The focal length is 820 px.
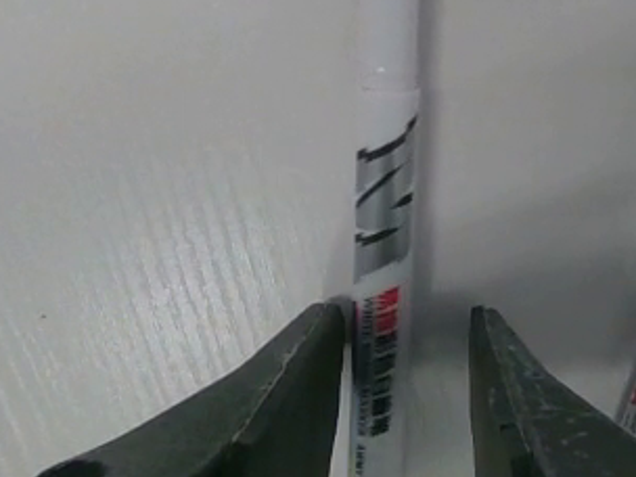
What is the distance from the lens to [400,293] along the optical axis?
0.469 feet

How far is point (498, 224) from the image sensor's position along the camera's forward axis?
0.452ft

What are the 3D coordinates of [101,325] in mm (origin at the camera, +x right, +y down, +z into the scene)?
(-39, 16, 158)

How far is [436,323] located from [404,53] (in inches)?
1.93

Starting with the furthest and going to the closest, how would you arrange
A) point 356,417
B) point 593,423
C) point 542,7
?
1. point 356,417
2. point 542,7
3. point 593,423

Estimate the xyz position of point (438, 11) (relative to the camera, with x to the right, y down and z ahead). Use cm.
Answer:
(1.9, -3.5, 12.6)

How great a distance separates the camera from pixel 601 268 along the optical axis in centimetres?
13.8

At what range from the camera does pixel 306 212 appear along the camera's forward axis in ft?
0.468

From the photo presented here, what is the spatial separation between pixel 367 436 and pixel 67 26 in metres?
0.088

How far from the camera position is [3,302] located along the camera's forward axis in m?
0.159

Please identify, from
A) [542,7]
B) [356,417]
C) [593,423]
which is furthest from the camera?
[356,417]

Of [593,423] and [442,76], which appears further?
[442,76]

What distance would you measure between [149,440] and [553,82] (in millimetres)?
81

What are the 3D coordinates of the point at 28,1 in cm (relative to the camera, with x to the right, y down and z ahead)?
(-4.5, -3.7, 13.5)

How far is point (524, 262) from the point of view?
140mm

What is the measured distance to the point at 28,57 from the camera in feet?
0.457

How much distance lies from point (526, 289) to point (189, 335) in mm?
62

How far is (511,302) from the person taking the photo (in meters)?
0.143

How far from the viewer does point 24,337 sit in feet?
0.531

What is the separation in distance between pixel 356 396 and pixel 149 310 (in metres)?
0.041

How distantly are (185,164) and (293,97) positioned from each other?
22 mm

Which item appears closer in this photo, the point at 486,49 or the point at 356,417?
the point at 486,49

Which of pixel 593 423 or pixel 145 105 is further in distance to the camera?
pixel 145 105
